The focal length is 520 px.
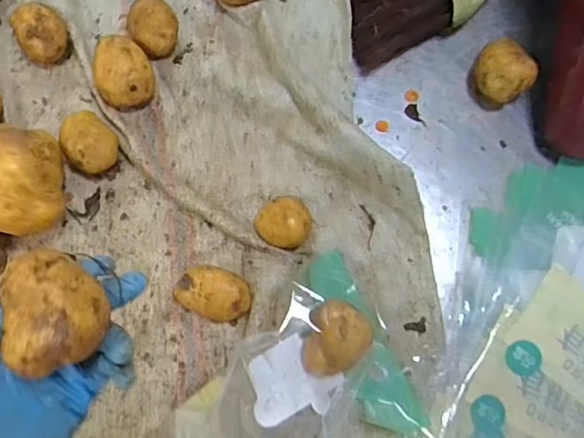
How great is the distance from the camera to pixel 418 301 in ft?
1.616

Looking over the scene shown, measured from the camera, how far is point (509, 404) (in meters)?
0.474

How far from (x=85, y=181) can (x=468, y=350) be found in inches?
15.52

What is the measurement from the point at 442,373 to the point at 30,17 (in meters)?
0.507

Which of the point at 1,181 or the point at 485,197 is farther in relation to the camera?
the point at 485,197

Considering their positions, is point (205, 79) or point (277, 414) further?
point (205, 79)

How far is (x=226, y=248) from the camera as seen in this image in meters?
0.492

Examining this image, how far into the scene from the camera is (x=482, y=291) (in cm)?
49.1

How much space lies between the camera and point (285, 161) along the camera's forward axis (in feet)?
1.688

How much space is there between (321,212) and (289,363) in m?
0.144

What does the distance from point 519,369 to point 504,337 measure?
0.101 ft

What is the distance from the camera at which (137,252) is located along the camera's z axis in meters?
0.488

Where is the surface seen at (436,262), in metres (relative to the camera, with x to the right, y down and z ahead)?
(0.138, 0.042, 0.508)

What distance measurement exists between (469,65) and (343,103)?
0.453 feet

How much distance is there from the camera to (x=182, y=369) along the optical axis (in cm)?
46.6

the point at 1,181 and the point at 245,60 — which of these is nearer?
the point at 1,181

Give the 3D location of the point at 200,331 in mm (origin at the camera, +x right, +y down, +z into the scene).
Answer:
(-85, 104, 477)

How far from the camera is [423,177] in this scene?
523 mm

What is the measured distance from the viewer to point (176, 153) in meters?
0.509

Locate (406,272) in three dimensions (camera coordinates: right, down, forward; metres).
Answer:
(0.107, 0.051, 0.497)

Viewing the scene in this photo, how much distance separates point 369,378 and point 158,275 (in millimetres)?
215
